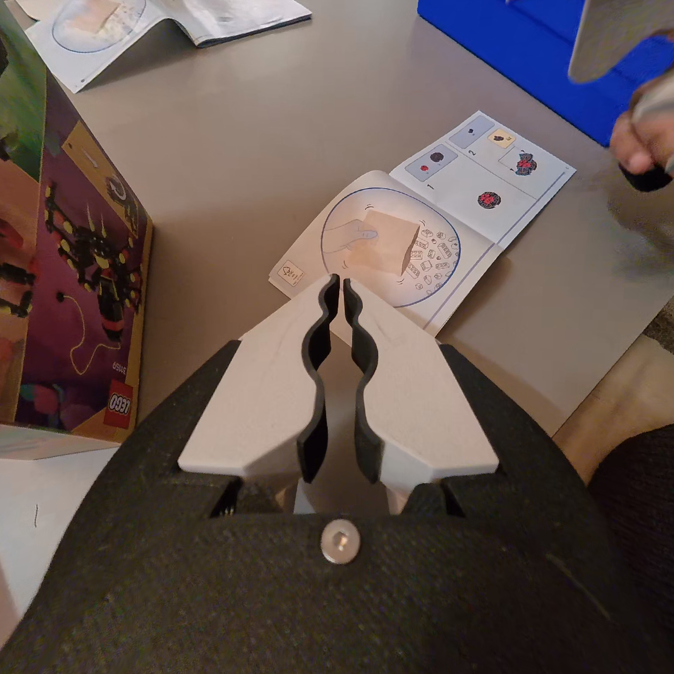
Tell me the distance from the viewpoint to pixel <284, 348>. Measure in cm.
Pixel <284, 348> sits about 9.5 cm away.
If you measured from the camera, would the lego box at <78, 261> or the grey table at <250, 132> be closer?
The lego box sits closer.
Compared with the open instruction booklet at <422, 226>, is the blue bin at <508, 25> closer to the camera? Reply YES or NO.
NO.
Which one is closer up, pixel <520, 41> or pixel <133, 199>?
The nearer one is pixel <133, 199>.
Of pixel <139, 153> and pixel <191, 69>, which has the smaller depth?
Pixel <139, 153> is the nearer one.
Pixel <381, 15> is how far from the camera? Measure in cm.
Looks like 34.9 cm.
